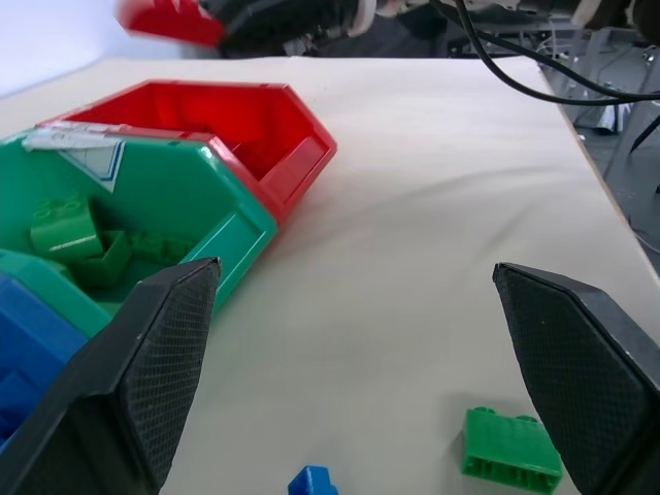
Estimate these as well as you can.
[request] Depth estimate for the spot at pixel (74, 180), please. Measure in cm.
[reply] 26.1 cm
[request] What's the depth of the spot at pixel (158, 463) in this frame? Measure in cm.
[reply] 6.5 cm
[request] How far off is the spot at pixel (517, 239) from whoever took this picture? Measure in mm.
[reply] 267 mm
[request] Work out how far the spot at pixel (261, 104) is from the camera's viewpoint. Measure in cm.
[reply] 32.4 cm
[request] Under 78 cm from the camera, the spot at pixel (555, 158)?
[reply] yes
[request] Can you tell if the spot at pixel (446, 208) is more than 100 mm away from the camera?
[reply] yes
